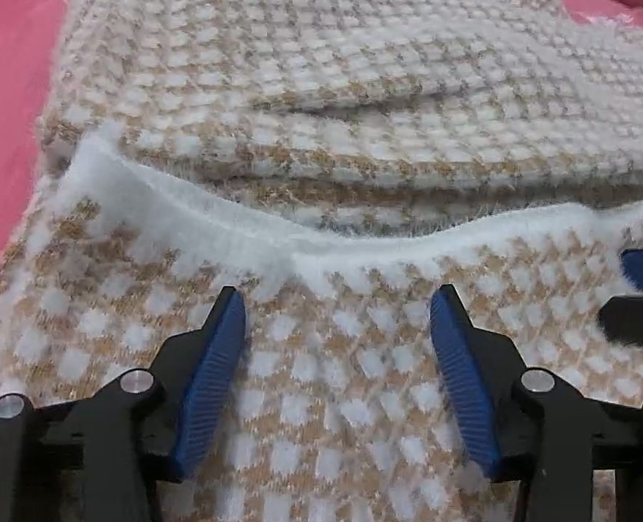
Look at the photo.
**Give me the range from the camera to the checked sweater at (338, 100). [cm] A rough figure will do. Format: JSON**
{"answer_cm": 16}

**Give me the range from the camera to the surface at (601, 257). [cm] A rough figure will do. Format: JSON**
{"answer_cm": 14}

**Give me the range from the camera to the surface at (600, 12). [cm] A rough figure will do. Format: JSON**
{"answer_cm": 43}

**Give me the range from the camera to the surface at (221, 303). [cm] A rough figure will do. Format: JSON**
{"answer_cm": 11}

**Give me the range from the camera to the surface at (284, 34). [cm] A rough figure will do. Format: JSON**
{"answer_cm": 18}

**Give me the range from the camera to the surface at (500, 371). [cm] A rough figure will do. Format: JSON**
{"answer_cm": 9}

